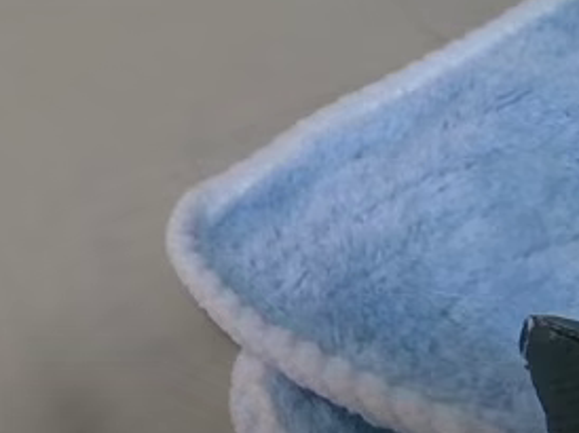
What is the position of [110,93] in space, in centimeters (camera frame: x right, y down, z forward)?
(-3.8, -2.6, 17.5)

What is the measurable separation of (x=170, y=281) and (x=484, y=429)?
6.1cm

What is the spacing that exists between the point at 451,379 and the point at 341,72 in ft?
0.286

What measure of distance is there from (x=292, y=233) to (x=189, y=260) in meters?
0.018

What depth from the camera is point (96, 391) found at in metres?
0.130

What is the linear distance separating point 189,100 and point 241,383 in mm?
71

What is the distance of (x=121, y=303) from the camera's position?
0.142 meters

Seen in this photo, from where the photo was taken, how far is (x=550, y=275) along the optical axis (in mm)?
137

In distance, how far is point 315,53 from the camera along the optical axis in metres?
0.188

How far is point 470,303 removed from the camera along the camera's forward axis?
5.19 inches

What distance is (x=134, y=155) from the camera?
16.4 centimetres

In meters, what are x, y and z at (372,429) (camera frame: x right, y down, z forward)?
(0.011, 0.030, 0.119)

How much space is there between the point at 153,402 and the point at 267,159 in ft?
0.165

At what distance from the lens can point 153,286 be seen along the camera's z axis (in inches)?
5.73

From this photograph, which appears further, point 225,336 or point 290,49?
point 290,49

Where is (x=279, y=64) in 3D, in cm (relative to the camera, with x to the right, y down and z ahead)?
(-0.3, -3.3, 18.5)

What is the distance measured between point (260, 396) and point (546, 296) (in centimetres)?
4.7

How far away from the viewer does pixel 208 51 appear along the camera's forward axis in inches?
7.32

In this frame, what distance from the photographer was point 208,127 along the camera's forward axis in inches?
6.73
